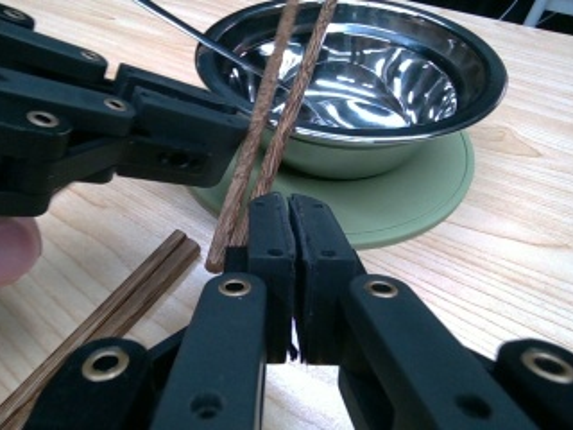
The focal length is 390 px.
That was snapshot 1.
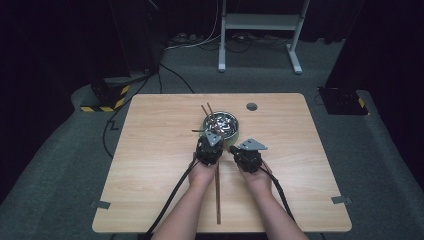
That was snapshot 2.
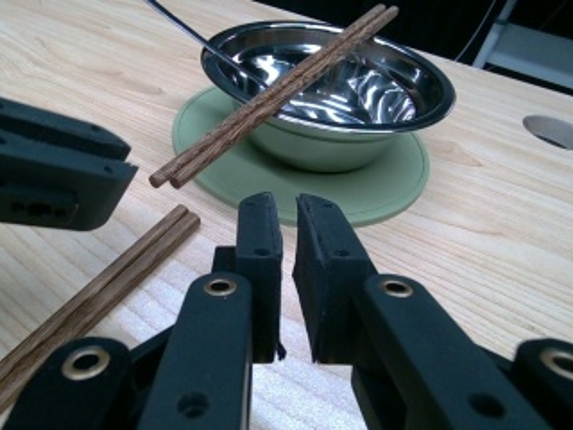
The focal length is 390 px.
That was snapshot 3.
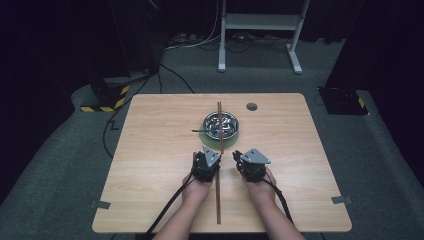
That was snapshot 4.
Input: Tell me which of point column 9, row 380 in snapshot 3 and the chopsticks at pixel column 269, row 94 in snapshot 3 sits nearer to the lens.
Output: point column 9, row 380 in snapshot 3
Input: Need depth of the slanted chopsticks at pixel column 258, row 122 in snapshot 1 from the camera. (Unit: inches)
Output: ~5.1 inches
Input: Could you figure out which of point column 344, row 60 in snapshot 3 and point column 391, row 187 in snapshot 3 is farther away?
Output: point column 344, row 60 in snapshot 3
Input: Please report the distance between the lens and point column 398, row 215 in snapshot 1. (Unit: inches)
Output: ~7.1 inches
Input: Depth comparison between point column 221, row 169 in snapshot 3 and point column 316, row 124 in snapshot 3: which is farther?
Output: point column 221, row 169 in snapshot 3
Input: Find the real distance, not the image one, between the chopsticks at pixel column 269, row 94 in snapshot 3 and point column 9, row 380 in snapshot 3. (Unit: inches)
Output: ~5.7 inches
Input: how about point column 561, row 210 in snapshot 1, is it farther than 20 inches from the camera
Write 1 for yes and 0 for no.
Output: 0
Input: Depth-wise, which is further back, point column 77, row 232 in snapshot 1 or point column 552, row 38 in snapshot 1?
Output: point column 552, row 38 in snapshot 1
